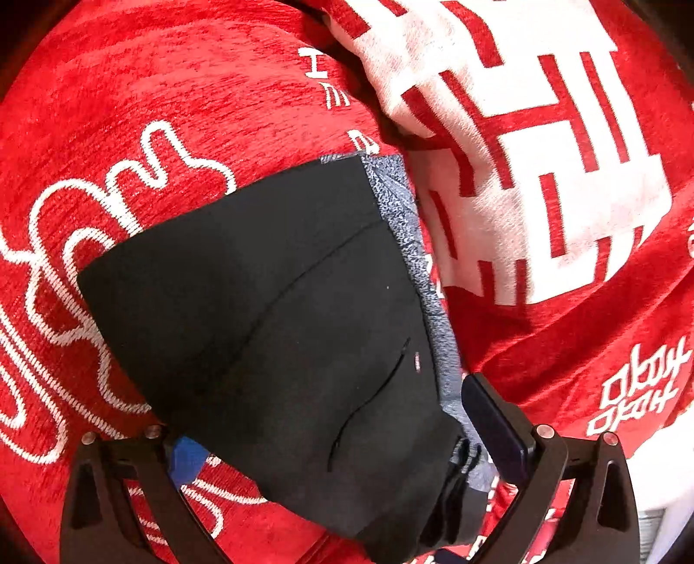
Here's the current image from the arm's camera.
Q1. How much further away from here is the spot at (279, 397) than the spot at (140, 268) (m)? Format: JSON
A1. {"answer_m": 0.031}

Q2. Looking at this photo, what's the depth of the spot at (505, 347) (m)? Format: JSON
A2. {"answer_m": 0.288}

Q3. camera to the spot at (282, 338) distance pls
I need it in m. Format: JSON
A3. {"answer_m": 0.109}

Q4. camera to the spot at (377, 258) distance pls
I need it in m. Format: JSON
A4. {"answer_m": 0.150}

